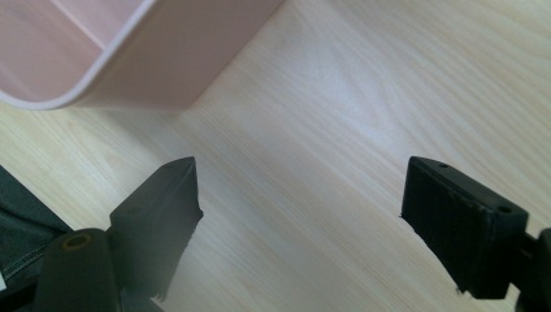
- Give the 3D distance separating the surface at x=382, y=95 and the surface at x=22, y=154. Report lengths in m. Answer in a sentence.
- The vector from the surface at x=382, y=95 to the surface at x=22, y=154 has a length of 0.302 meters.
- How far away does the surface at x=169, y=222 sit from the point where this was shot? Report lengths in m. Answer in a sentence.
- The camera sees the surface at x=169, y=222 at a depth of 0.075 meters.
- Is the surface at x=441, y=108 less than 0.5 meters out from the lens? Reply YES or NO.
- YES
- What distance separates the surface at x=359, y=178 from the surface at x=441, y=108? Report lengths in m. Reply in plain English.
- Straight-line distance, the surface at x=359, y=178 to the surface at x=441, y=108: 0.082 meters.
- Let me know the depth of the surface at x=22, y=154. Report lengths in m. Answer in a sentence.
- The camera is separated from the surface at x=22, y=154 by 0.239 meters.
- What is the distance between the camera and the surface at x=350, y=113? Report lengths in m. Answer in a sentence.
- The depth of the surface at x=350, y=113 is 0.220 meters.
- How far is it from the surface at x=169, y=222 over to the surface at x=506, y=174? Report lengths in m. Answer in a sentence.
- The real-world distance between the surface at x=169, y=222 and the surface at x=506, y=174 is approximately 0.252 meters.
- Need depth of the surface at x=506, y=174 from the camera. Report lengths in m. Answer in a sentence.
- The surface at x=506, y=174 appears at a camera distance of 0.217 meters.
